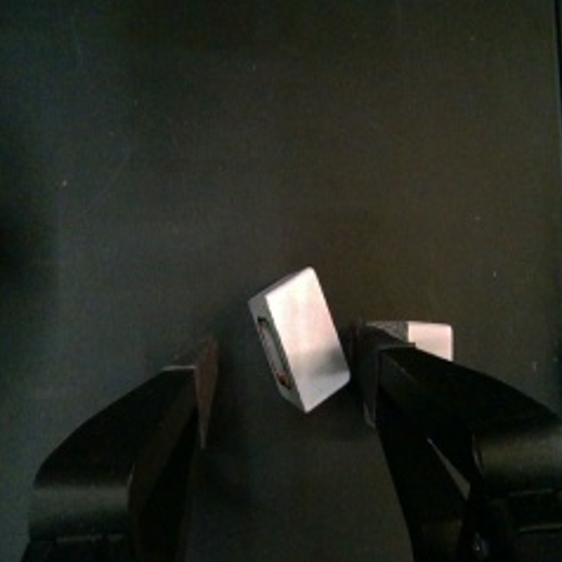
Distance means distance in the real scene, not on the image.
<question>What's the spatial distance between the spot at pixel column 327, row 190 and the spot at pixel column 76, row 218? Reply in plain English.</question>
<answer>Straight-line distance, the spot at pixel column 327, row 190 to the spot at pixel column 76, row 218: 11 centimeters.</answer>
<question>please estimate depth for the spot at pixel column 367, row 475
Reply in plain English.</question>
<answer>Looking through the camera, the spot at pixel column 367, row 475 is about 18 centimeters away.</answer>
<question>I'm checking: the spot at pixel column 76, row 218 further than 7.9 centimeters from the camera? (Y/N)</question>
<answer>Y</answer>
